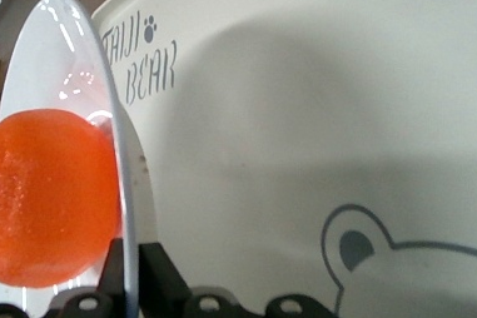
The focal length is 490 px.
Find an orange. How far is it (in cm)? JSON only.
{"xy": [41, 213], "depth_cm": 17.8}
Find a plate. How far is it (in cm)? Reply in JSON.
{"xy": [58, 69], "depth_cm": 25.0}
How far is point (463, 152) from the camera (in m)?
0.143
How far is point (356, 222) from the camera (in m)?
0.177
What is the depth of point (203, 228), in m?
0.265
